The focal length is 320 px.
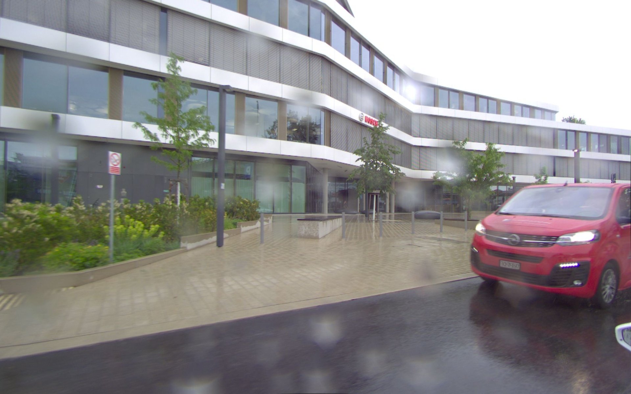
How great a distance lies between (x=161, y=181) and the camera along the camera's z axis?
22.2 meters

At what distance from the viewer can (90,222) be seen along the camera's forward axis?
8.99 meters

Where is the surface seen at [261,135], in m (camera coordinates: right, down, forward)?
(-4.22, -4.59, 24.19)

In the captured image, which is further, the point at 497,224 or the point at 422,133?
the point at 422,133

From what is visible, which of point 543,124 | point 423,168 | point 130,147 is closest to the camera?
point 130,147

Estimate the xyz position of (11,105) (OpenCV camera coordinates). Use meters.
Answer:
(-16.48, -4.85, 17.38)

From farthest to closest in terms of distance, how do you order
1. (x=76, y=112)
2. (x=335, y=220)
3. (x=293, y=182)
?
(x=293, y=182), (x=76, y=112), (x=335, y=220)

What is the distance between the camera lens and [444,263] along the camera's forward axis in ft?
23.8

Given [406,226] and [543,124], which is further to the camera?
[543,124]

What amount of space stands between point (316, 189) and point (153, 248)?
1111 inches

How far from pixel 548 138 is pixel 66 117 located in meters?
60.3

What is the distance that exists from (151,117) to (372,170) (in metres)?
14.6

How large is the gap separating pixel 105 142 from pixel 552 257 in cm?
2350

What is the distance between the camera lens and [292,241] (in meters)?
10.1

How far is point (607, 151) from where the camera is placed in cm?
5452

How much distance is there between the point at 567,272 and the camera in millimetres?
4859

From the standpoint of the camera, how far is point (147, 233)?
29.8 feet

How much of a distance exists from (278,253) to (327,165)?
82.5 feet

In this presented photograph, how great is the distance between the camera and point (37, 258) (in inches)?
245

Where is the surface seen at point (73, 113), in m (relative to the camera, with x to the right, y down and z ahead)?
(-13.96, -4.72, 18.46)

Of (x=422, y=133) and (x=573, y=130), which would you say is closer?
(x=422, y=133)

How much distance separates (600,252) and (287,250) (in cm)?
629

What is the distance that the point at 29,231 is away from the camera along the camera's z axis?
21.4 ft
